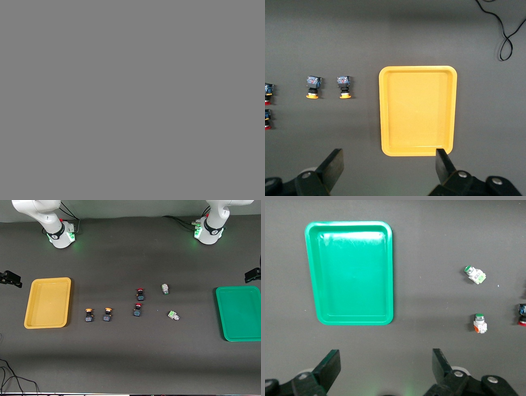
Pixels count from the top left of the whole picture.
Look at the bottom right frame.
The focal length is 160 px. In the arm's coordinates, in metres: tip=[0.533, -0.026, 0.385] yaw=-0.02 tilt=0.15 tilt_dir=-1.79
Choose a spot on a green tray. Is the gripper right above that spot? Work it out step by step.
Green tray: at (349, 273)
Where the gripper would land: (396, 291)
Offset right in the image ≈ -0.160 m
Offset up in the image ≈ 0.065 m
Image right, in the arm's axes = (cos(yaw), sin(yaw)) = (cos(-0.02), sin(-0.02)) = (1.000, -0.020)
Image up, in the arm's axes = (-sin(yaw), cos(yaw)) = (0.020, 1.000)
Move = offset right × image right + offset up × image up = -0.160 × (1.000, -0.020) + 0.065 × (0.020, 1.000) = (-0.159, 0.068) m
Goal = tip + move = (0.533, -0.026) + (-0.159, 0.068) = (0.374, 0.042) m
Distance to move = √((-0.159)² + 0.068²) = 0.173 m
Lined up (within 0.02 m)? 0.173 ≥ 0.02, so no
